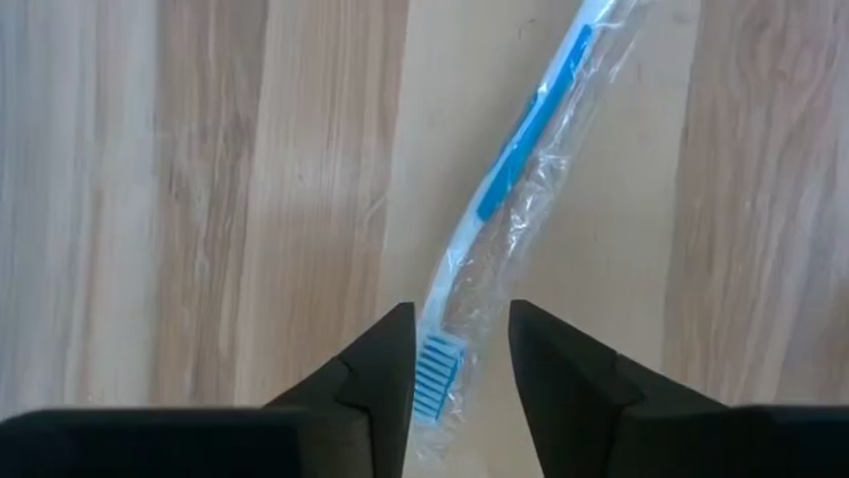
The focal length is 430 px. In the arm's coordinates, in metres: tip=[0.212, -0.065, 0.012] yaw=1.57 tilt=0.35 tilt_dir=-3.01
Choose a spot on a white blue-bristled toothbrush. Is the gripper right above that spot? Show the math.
White blue-bristled toothbrush: at (441, 345)
Where the gripper would land: (463, 304)
Gap right in the picture ~ -0.007 m
Gap up in the picture ~ -0.013 m
Picture right, in the arm's axes = (cos(yaw), sin(yaw)) = (cos(1.57), sin(1.57)) = (0.001, 1.000)
Picture up, in the arm's axes = (-sin(yaw), cos(yaw)) = (-1.000, 0.001)
Move = gap right * picture right + gap up * picture up = -0.007 * (0.001, 1.000) + (-0.013) * (-1.000, 0.001) = (0.013, -0.007) m
New position = tip + move = (0.212, -0.065) + (0.013, -0.007) = (0.225, -0.072) m
Distance to move = sqrt(0.013**2 + (-0.007)**2) = 0.015 m
Lined up (within 0.02 m)? 0.015 < 0.02, so yes
